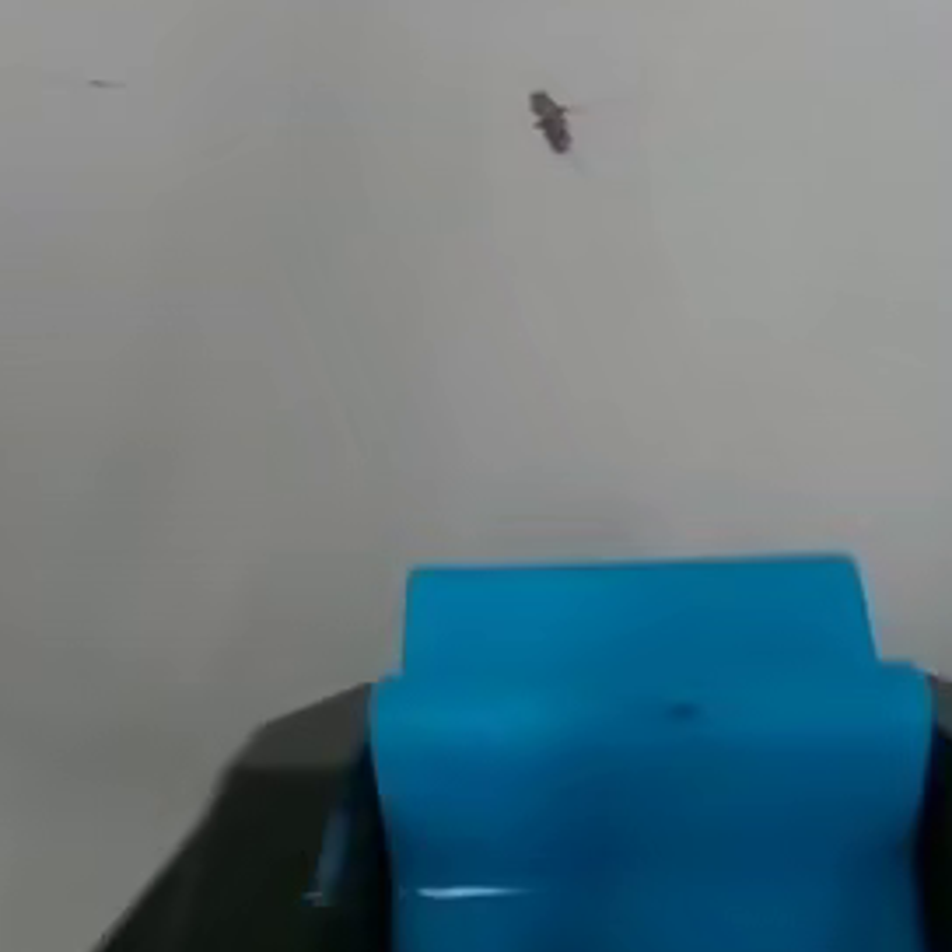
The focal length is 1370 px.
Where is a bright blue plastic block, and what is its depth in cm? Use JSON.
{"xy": [649, 768], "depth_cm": 7.6}
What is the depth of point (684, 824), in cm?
7.7
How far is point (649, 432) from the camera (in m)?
0.121
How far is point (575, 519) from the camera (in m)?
0.119
